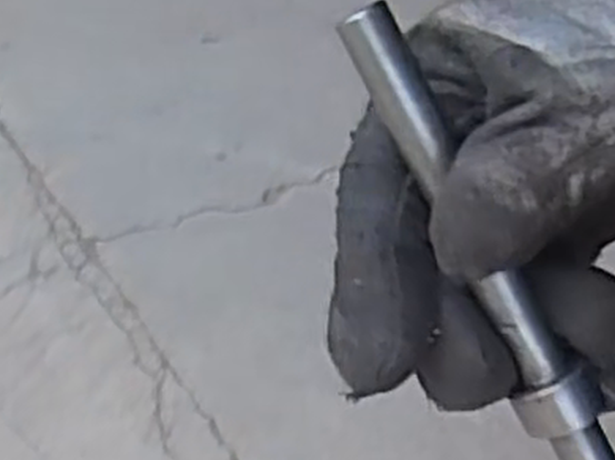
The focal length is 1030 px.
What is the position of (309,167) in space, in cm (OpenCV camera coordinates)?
(0.4, -12.4, 207.6)

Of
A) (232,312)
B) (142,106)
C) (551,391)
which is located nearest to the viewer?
(551,391)

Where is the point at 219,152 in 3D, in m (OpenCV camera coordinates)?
(-0.179, -0.159, 2.098)

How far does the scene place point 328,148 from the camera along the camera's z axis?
2135 mm

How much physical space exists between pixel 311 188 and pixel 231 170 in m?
0.168

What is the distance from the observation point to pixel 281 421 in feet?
5.236

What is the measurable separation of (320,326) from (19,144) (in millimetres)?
756

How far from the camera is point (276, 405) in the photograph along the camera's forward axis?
5.296ft

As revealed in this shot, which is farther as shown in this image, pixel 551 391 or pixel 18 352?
pixel 18 352

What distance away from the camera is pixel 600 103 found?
9.95 inches

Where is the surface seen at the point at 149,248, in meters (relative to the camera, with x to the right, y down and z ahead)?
(-0.293, 0.033, 1.887)

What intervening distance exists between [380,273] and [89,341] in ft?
4.914

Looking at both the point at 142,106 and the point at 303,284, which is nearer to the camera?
the point at 303,284

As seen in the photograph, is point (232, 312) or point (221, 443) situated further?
point (232, 312)

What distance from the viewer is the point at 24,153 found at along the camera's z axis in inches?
80.01

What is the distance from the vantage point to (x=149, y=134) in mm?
2078

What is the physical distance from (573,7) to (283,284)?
156.8 centimetres

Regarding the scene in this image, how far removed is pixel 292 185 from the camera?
2.037 metres

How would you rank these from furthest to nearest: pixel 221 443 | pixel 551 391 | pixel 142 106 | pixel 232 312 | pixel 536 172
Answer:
pixel 142 106, pixel 232 312, pixel 221 443, pixel 551 391, pixel 536 172

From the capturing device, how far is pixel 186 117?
7.044 feet

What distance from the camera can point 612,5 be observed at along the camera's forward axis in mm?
269

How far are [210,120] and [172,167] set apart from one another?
0.549 ft

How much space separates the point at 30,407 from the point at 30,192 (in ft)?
1.678
